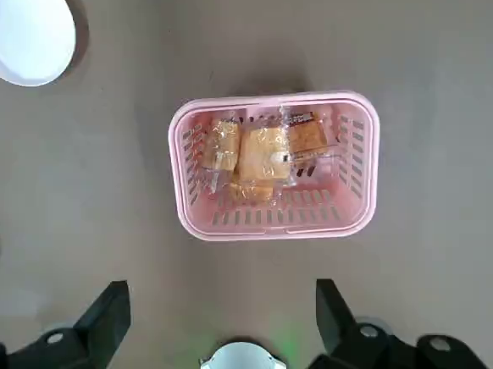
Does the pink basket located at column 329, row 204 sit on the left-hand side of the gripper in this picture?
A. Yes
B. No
B. No
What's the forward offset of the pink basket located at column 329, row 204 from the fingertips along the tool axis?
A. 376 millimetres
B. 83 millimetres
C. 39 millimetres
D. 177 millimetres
A. 376 millimetres
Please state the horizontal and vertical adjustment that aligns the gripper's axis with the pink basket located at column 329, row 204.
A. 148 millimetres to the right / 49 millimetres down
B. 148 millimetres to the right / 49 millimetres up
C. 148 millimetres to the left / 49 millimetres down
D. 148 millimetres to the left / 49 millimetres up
A. 148 millimetres to the right / 49 millimetres down
